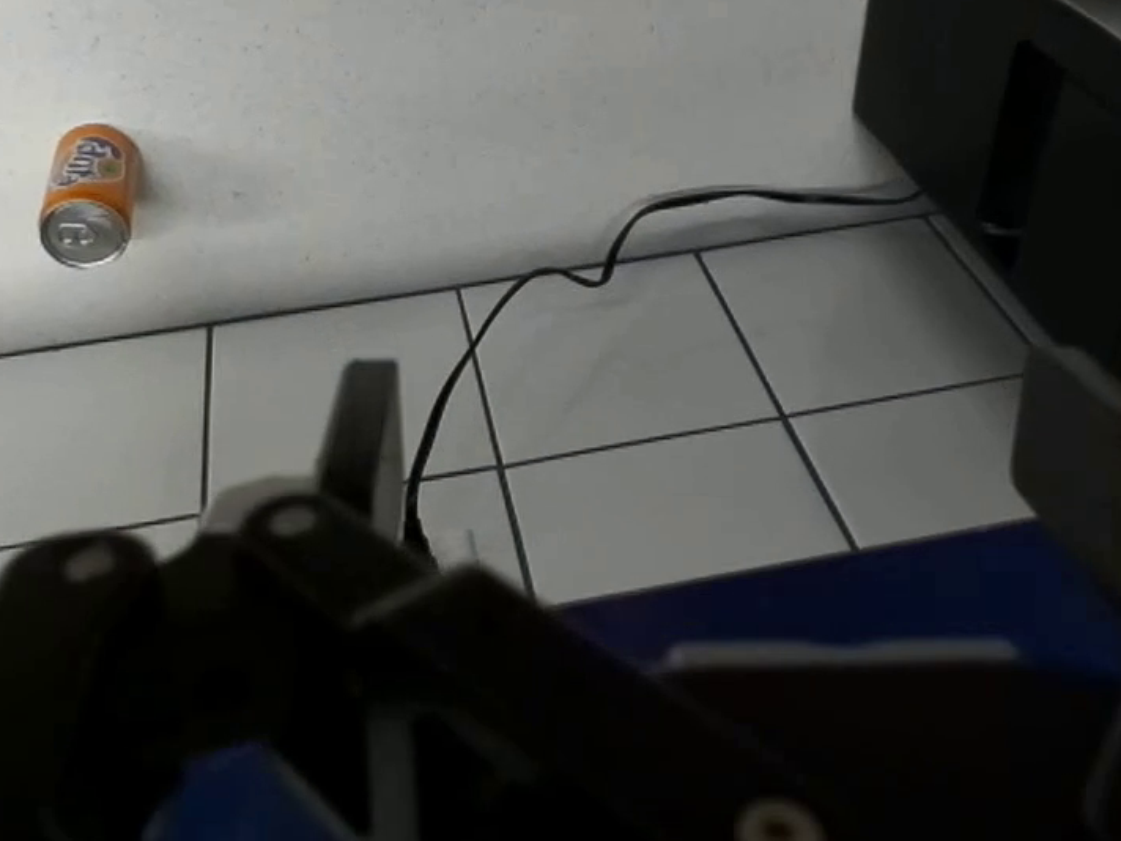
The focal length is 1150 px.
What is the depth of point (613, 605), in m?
0.283
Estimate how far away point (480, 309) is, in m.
0.922
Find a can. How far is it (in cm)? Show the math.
Pixel: (93, 177)
Opposite edges: (48, 188), (133, 203)
Size in the image = sqrt((133 - 48)**2 + (203 - 188)**2) = 86 px
True size ~ 5.3 cm
Distance = focal length * true size / size in the image = 1150 * 5.3 / 86 = 70.9 cm
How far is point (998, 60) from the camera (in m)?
0.693
